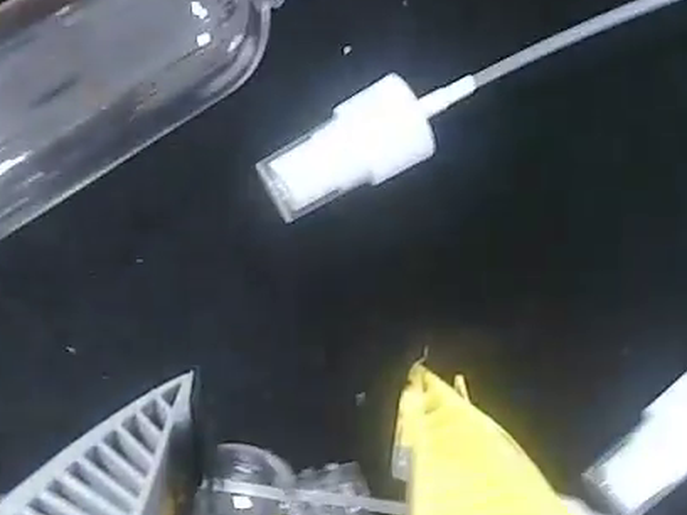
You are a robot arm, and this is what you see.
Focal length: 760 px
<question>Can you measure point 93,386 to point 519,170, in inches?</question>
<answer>~5.2 in</answer>
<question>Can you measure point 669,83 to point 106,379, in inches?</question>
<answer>~7.0 in</answer>
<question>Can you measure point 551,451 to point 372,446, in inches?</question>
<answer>~2.0 in</answer>
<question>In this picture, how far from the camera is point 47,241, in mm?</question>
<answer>~198 mm</answer>
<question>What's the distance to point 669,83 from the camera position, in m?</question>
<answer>~0.231 m</answer>
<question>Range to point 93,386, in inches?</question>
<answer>~7.8 in</answer>
